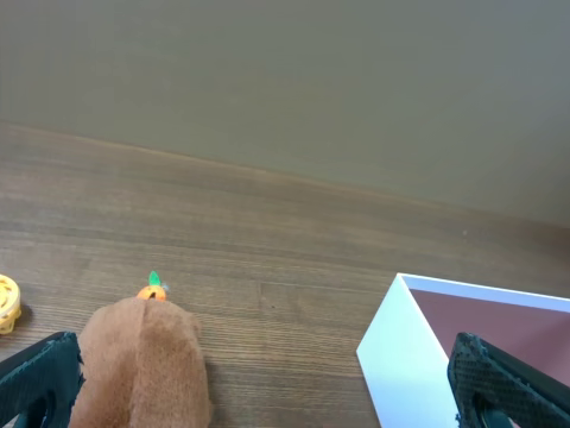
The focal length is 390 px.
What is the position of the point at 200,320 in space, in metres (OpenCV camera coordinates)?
(-0.072, 0.089, 0.320)

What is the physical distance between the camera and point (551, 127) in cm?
65.1

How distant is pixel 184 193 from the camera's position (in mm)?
492

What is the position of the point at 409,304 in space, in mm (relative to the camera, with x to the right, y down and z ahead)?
(85, 63, 270)

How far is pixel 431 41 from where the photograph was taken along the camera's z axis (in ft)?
1.819

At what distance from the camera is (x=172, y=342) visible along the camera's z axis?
0.205m

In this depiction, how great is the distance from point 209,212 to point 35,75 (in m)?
0.315

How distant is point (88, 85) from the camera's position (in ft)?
1.725

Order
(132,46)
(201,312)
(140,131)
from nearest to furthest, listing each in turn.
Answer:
(201,312), (132,46), (140,131)

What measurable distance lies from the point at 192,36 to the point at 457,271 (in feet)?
1.538

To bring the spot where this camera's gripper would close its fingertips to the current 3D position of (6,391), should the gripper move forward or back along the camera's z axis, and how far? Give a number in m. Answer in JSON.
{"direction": "back", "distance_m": 0.029}

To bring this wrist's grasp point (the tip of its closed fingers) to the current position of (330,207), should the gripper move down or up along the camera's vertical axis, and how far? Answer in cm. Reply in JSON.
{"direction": "up", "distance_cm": 4.4}

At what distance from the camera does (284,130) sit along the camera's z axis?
59.6 centimetres

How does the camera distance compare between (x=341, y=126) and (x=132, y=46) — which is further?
(x=341, y=126)

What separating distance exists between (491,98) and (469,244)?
0.231 metres

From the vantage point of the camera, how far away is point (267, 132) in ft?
1.952

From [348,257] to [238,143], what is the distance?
0.256 m

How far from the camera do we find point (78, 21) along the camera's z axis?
0.484 meters

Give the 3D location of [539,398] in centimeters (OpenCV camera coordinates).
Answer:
(4.3, 3.2, 6.7)

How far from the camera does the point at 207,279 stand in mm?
365

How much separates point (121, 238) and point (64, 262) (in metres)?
0.062

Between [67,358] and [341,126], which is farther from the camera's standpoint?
[341,126]

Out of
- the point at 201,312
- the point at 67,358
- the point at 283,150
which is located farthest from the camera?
the point at 283,150

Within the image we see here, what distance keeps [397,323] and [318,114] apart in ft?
1.273

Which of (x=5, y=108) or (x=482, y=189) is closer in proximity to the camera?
(x=5, y=108)

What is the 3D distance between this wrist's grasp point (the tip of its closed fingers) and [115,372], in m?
0.123

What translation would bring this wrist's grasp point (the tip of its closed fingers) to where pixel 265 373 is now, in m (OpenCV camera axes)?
(-0.010, 0.088, 0.199)
